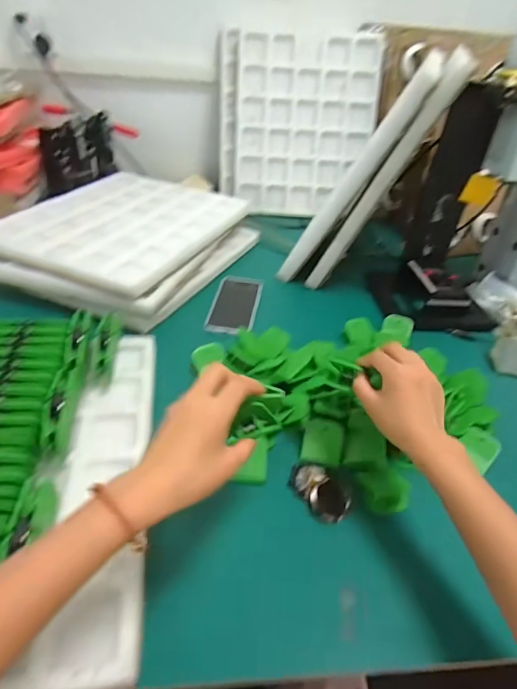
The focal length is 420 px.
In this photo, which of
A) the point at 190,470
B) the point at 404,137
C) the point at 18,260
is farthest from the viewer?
the point at 18,260

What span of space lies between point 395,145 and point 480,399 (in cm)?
40.5

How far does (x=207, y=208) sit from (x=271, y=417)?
66.0 centimetres

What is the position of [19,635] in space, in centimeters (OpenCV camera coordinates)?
(-13.4, 16.4, 23.6)

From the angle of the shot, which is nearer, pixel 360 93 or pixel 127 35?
pixel 360 93

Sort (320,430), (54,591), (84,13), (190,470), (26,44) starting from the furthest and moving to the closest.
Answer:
1. (84,13)
2. (26,44)
3. (320,430)
4. (190,470)
5. (54,591)

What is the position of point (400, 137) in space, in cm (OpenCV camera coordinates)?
(21.8, -31.9, 64.7)

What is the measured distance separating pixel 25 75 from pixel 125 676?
1.235 meters

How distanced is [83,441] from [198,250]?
44.4 cm

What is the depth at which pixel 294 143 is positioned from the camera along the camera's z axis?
108.5 centimetres

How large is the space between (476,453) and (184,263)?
0.561 meters

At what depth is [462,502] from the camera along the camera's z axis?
0.356 meters

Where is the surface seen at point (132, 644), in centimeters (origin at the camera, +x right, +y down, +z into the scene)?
(-10.2, 24.4, 34.2)

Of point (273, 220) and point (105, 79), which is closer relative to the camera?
point (273, 220)

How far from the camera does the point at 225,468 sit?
325 mm

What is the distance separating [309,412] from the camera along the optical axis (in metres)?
0.566

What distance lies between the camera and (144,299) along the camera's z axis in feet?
2.174

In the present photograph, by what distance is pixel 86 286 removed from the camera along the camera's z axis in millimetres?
679

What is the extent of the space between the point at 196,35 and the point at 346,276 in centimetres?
100.7

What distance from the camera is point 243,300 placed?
2.569 ft

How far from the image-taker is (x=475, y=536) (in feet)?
1.130

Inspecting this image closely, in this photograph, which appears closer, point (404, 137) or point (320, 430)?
point (320, 430)

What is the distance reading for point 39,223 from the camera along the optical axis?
77.5cm
